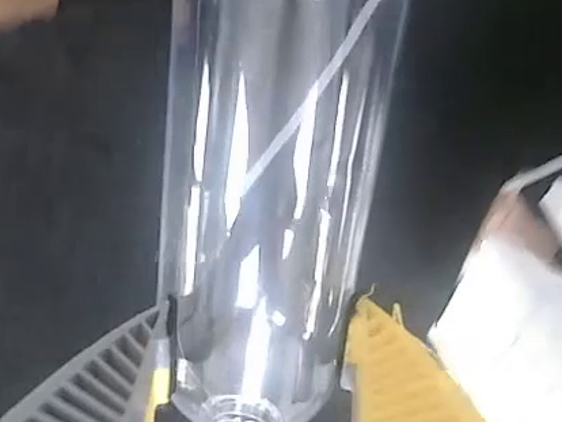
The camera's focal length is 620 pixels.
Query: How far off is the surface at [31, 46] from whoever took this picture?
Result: About 0.203 meters from the camera.
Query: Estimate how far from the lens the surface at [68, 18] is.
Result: Somewhere near 0.199 meters.
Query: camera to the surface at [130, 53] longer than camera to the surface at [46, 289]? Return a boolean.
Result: False
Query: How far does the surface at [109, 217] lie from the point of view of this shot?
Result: Somewhere near 0.222 meters.
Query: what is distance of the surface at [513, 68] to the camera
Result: 0.198 meters, roughly.
